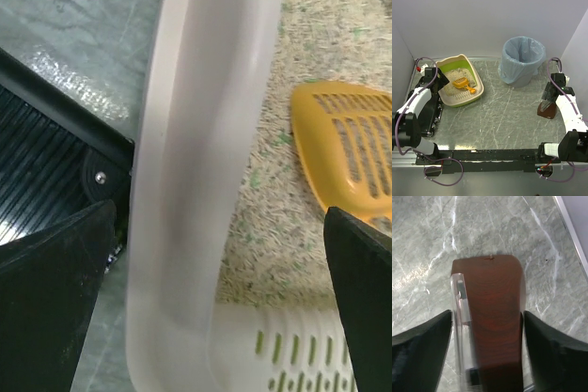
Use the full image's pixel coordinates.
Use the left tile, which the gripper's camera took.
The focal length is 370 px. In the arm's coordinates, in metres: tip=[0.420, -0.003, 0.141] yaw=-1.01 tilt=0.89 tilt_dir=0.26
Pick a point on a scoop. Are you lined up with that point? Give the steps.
Scoop: pixel (370, 153)
Where the gripper would land if lowered vertically: (216, 211)
Offset right in the picture: about 0.124 m
Offset up in the picture: about 0.023 m
Picture right, in the arm's axes = (cos(yaw), sin(yaw)) = (cos(-1.01), sin(-1.01)) = (0.532, -0.847)
Picture up, in the arm's axes = (-sin(yaw), cos(yaw)) = (0.847, 0.532)
Move = offset right * picture right + offset up * picture up = 0.124 * (0.532, -0.847) + 0.023 * (0.847, 0.532) = (0.085, -0.093) m
Goal = tip + move = (0.420, -0.003) + (0.085, -0.093) = (0.505, -0.096) m
Distance to move = sqrt(0.085^2 + (-0.093)^2) = 0.126 m
Lined up (within 0.02 m)? 0.126 >= 0.02, so no
